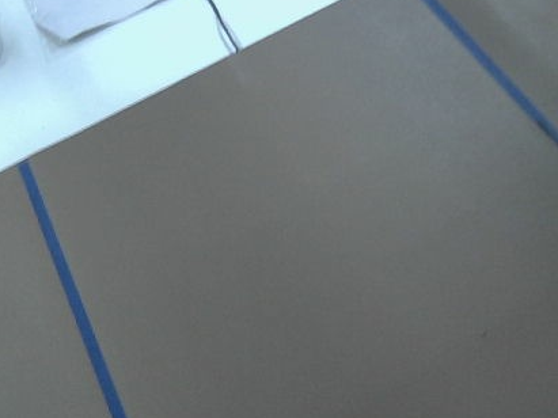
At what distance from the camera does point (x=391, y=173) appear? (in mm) Approximately 527 mm.
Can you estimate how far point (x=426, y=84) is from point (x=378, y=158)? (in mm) Roughly 86 mm in a straight line.
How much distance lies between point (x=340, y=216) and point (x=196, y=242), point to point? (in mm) Around 119 mm.
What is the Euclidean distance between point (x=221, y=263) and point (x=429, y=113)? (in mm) About 220 mm apart.
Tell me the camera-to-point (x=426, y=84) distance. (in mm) 562 mm from the camera.
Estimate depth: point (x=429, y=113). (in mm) About 549 mm from the camera.
